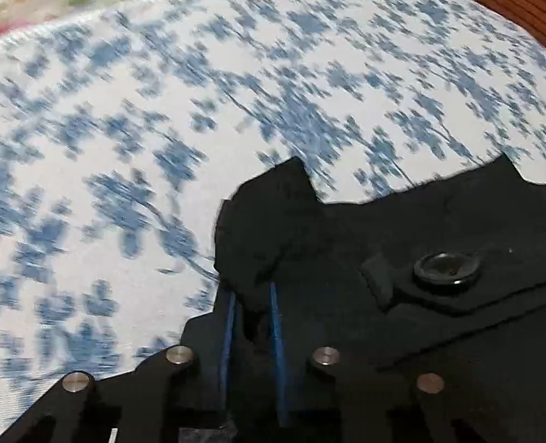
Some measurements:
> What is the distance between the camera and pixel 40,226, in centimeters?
The depth is 15.4 centimeters.
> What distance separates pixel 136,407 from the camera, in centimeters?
The depth is 6.2 centimeters.
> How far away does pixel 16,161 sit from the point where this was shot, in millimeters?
That's 176 millimeters.
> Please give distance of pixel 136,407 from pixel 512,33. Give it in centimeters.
Approximately 63.7 centimeters.
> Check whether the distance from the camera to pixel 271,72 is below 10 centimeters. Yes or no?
no
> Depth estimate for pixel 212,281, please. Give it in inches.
I'd say 6.1 inches.
